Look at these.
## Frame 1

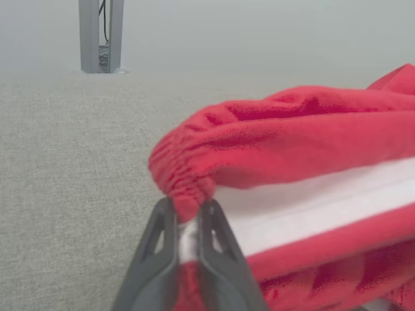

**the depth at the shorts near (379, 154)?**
Around 0.127 meters

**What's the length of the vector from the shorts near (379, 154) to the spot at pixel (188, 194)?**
Around 0.072 meters

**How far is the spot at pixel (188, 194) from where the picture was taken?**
Around 0.101 meters

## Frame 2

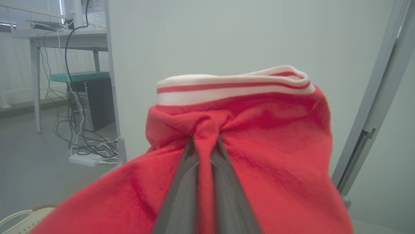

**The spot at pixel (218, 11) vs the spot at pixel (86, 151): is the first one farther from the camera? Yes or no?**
No

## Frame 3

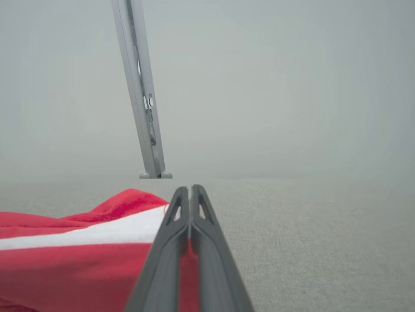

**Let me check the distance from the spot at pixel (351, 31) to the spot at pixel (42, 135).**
Around 0.930 meters

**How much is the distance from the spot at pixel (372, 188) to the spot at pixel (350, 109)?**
Around 0.281 meters

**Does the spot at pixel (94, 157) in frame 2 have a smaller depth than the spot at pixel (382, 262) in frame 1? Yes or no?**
No

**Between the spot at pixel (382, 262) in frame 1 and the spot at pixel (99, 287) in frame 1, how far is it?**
Around 0.121 meters

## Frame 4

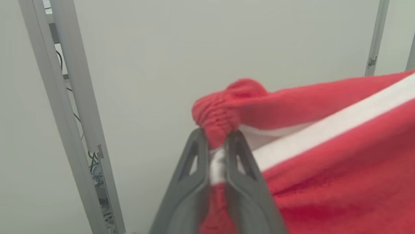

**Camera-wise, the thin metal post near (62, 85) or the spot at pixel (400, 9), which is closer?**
The thin metal post near (62, 85)

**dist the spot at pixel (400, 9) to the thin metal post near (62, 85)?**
Around 1.006 meters

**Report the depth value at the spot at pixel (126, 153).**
Around 0.610 meters

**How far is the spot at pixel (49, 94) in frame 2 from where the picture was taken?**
Around 1.680 meters

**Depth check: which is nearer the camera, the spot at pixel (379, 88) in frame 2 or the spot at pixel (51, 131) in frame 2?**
The spot at pixel (379, 88) in frame 2

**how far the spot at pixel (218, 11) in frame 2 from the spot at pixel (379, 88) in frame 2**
Around 0.510 meters

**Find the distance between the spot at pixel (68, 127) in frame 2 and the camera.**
Around 1.342 meters

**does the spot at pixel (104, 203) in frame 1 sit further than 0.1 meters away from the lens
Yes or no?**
Yes

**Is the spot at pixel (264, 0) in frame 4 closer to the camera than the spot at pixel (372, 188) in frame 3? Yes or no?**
No

